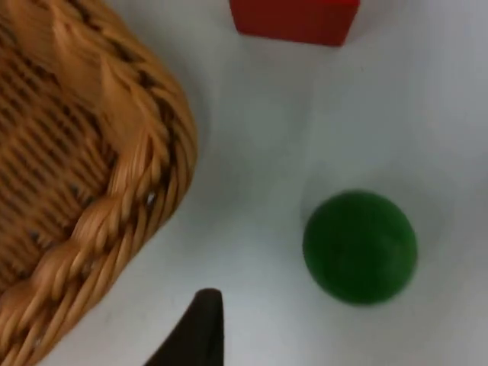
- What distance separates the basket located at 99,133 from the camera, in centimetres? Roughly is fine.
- I'd say 20 cm.
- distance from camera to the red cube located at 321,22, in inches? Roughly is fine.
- The depth is 7 in.
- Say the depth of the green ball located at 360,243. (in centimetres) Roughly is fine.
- Roughly 17 cm from the viewpoint.
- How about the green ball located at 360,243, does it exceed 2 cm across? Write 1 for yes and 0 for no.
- 1
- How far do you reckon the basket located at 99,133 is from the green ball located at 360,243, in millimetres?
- About 117 mm.
